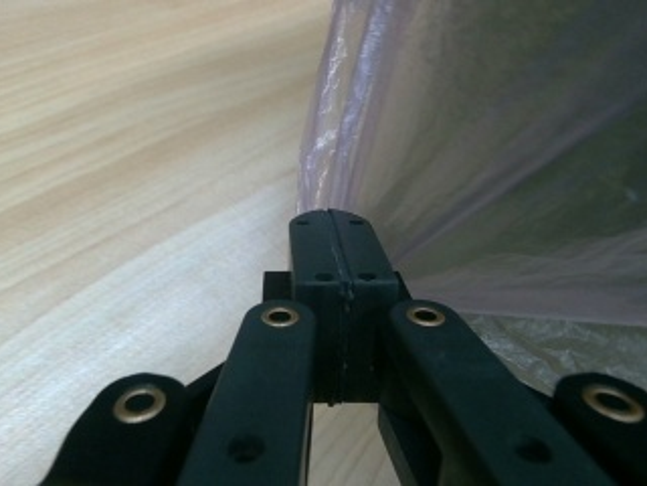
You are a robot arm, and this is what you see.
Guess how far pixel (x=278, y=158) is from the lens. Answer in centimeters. About 20.4 cm.
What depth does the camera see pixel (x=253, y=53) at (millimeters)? 243 mm or so.
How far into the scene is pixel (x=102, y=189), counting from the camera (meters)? Around 0.174 m.
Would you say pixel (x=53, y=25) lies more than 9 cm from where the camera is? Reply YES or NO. YES
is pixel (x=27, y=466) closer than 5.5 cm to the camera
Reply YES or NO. NO
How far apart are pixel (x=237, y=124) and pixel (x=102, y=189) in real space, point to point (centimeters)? I get 7.1 cm.
